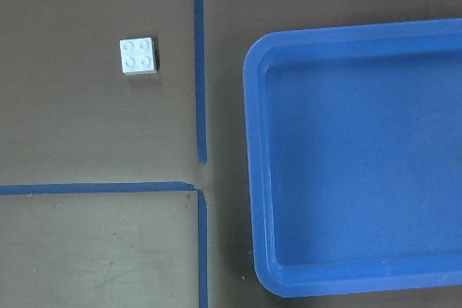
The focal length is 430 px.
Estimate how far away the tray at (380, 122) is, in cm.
42.8
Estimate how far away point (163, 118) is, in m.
0.462
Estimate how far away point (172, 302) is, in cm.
48.2
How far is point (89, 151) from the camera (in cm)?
46.5
